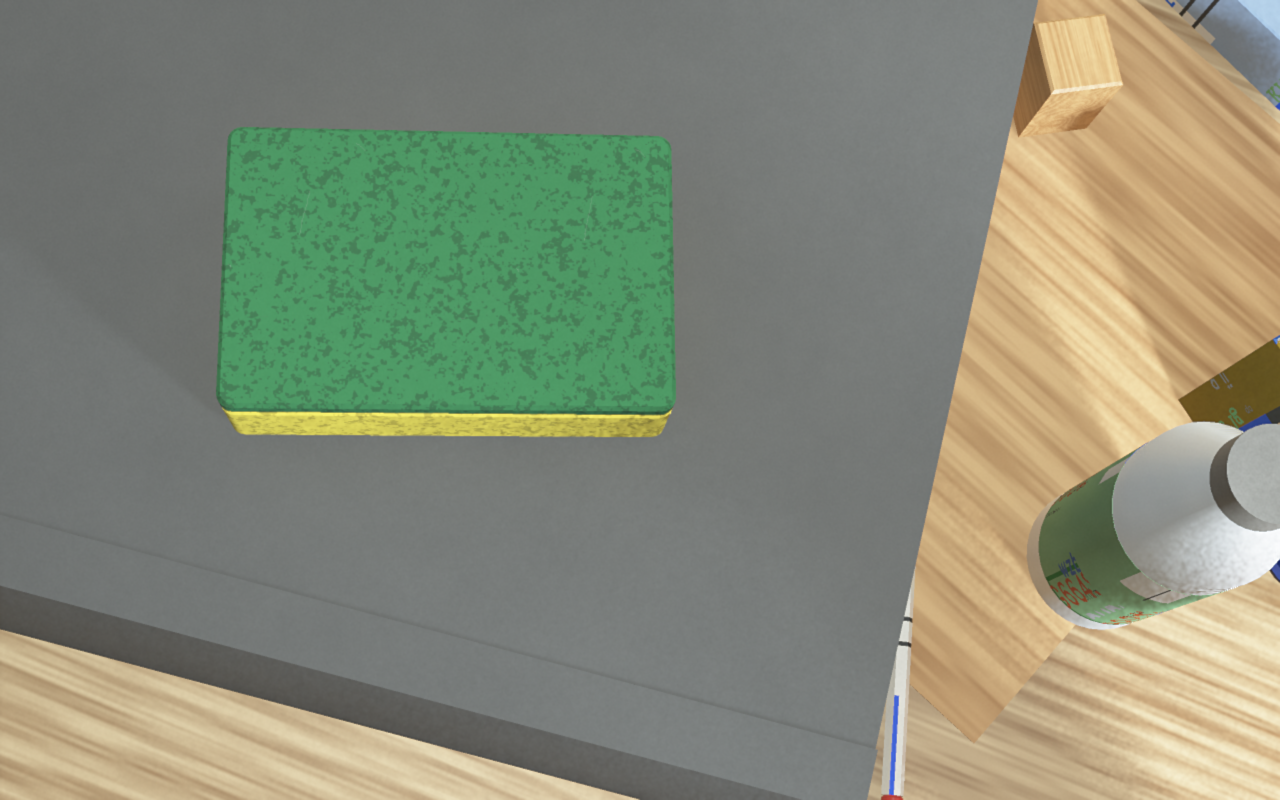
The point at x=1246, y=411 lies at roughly 25.5 in from the camera.
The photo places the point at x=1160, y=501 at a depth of 21.8 in.
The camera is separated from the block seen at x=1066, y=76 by 26.4 in.
